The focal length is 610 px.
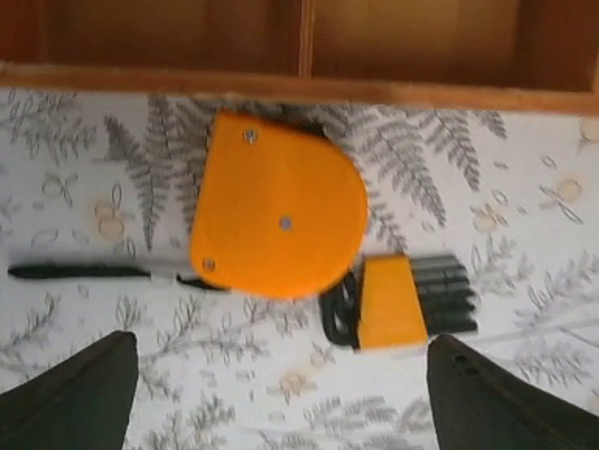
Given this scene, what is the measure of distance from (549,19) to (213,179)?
0.117 metres

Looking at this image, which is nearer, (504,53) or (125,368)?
(125,368)

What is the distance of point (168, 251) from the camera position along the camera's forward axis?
22.3 centimetres

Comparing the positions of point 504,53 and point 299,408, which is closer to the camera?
point 504,53

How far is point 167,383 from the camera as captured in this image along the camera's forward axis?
9.27 inches

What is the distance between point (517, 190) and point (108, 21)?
15.5 cm

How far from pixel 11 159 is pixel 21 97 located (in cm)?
2.2

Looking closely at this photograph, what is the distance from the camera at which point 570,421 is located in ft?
0.292

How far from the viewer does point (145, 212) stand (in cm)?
21.9

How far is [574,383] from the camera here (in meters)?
0.250

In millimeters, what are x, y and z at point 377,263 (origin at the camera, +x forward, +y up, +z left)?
(225, -15, -29)

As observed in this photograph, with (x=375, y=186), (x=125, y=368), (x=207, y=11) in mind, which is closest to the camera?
(x=125, y=368)

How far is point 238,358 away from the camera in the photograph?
23.5 cm

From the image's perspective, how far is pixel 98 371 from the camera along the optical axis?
0.118 meters

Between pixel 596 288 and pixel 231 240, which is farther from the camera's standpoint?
pixel 596 288

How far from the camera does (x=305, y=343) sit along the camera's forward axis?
236 mm

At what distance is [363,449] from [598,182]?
14.1cm

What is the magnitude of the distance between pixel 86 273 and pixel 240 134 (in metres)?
0.079

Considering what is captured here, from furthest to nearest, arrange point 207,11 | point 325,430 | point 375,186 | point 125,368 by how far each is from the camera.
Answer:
point 325,430 → point 375,186 → point 207,11 → point 125,368

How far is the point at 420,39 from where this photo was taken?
209mm

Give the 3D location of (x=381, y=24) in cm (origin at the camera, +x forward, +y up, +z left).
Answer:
(20.7, 6.7, -2.7)

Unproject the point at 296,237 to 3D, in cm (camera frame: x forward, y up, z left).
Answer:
(20.4, -0.4, 0.1)

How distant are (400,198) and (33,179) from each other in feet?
0.432
